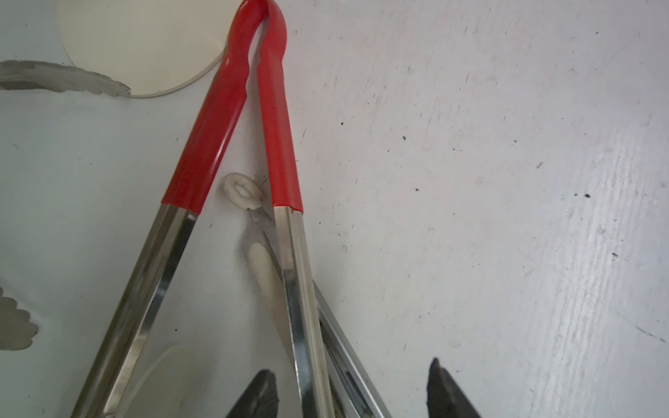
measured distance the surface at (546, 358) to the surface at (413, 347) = 63 mm
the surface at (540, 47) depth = 165 mm
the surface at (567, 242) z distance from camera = 156 mm
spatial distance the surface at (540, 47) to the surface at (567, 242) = 96 mm
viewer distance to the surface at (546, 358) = 155 mm
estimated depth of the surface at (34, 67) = 191 mm
